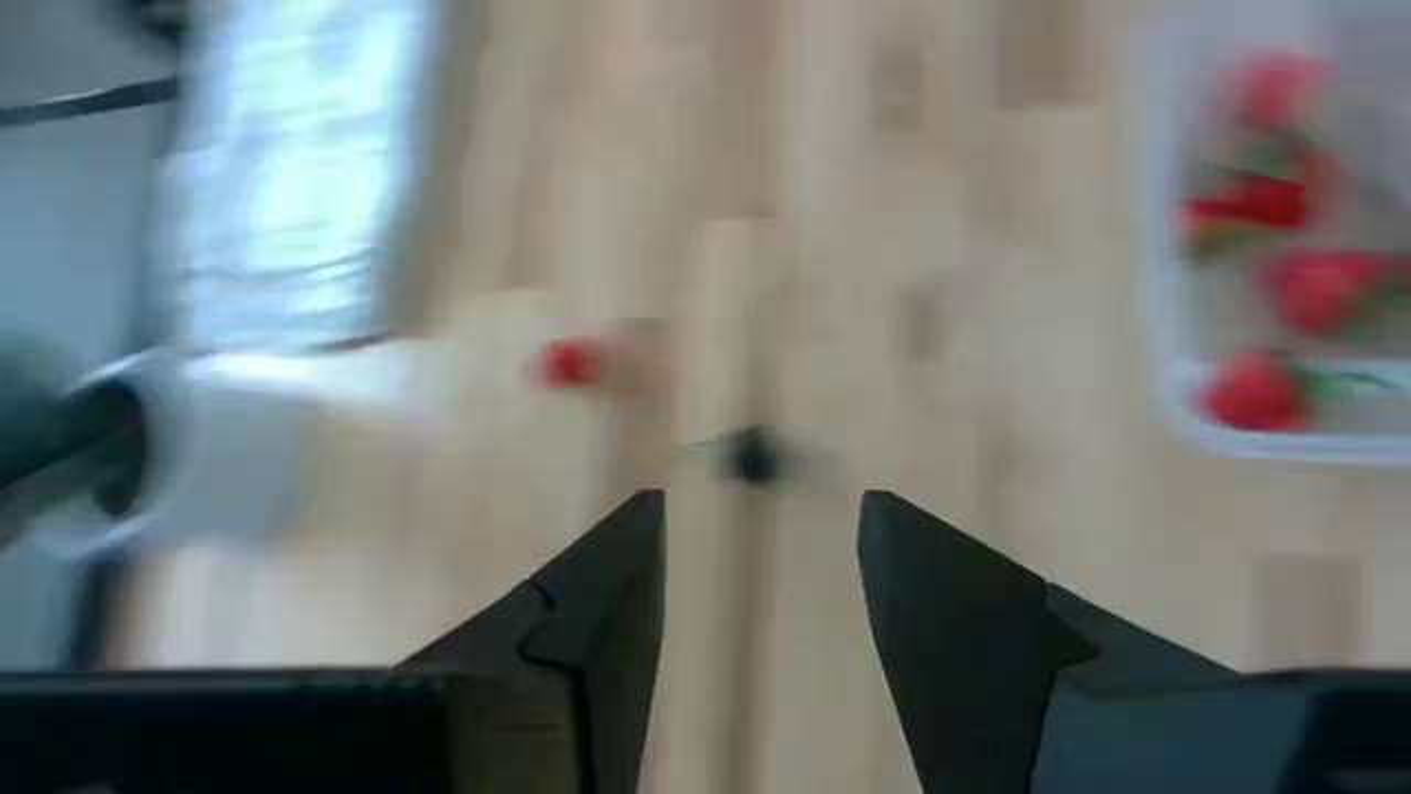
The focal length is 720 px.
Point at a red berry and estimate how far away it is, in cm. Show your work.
Position in the image: (1257, 395)
Edges: (1255, 351), (1255, 428)
Span in pixels = 428 - 351 = 77 px
Physical span ~ 2.7 cm
Depth = focal length * physical span / span in pixels = 720 * 2.7 / 77 = 25.2 cm
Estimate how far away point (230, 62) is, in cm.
46.1
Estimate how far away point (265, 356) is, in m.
0.433
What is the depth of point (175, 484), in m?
0.346
